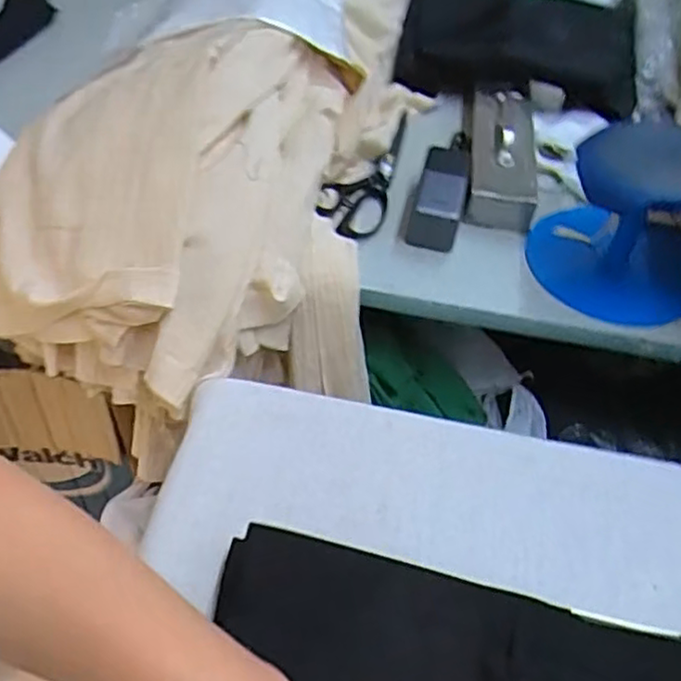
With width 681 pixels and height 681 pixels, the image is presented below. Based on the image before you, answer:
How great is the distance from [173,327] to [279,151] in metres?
0.222

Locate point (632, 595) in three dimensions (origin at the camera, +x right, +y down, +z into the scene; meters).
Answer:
(0.218, 0.190, 0.517)

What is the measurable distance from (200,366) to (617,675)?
0.419m

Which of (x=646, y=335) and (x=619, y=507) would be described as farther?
(x=646, y=335)

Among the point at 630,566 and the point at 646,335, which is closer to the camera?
the point at 630,566

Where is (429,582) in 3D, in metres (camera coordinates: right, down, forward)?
(0.060, 0.164, 0.470)

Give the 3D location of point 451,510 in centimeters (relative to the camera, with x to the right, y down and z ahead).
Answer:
(8.8, 13.5, 55.1)

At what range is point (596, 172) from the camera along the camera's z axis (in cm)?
69.3

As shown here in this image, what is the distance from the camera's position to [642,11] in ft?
3.412

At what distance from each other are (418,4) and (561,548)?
832 millimetres

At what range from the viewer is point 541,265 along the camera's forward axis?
0.771m

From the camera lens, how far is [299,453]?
0.573m

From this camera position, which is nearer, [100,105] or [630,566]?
[630,566]

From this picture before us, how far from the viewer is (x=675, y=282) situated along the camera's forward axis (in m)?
0.738

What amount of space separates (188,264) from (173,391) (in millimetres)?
117

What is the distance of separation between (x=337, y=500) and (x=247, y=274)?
0.228 meters

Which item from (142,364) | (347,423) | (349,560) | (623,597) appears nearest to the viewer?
(349,560)

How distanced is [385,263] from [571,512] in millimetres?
319

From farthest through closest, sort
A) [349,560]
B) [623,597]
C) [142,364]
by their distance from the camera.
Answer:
[142,364]
[623,597]
[349,560]

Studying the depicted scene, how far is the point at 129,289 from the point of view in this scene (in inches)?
25.09

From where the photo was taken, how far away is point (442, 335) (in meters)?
0.838

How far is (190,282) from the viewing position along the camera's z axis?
0.641 meters

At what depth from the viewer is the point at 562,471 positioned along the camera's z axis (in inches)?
23.02
